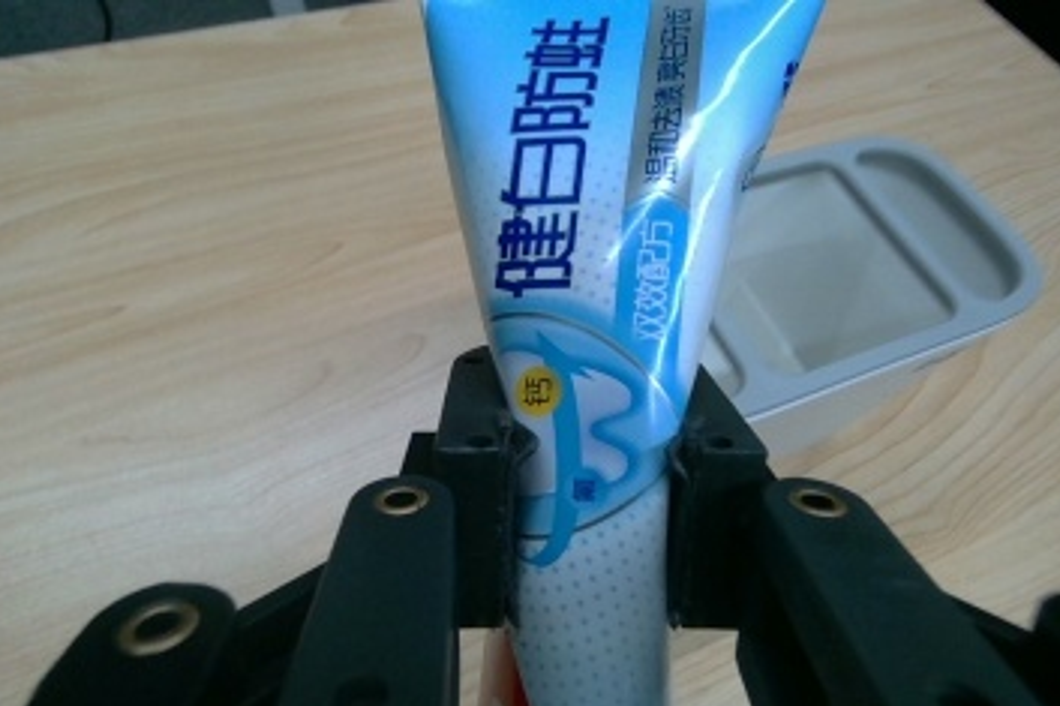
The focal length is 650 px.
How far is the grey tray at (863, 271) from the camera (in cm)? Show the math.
Actual size ≈ 7.7 cm
Edges: (775, 158), (908, 372)
Size in pixels = √((908 - 775)² + (372 - 158)²) = 252 px
Distance = focal length × actual size / size in pixels = 650 × 7.7 / 252 = 19.9 cm
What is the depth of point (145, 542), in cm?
23.8
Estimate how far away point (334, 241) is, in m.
0.31
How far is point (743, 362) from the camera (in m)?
0.17
